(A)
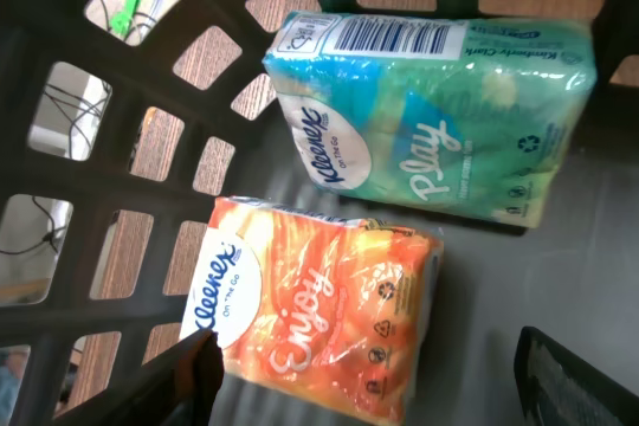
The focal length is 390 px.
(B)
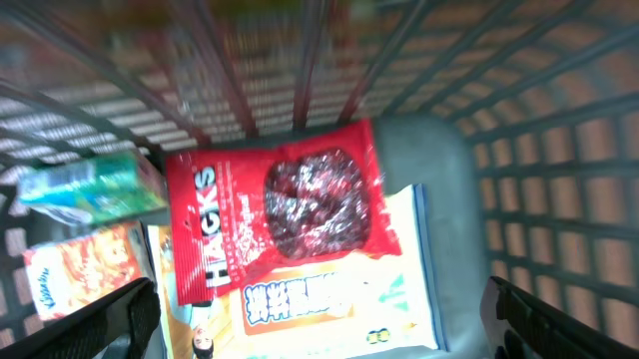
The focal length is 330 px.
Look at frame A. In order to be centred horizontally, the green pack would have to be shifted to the left.
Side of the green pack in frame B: left.
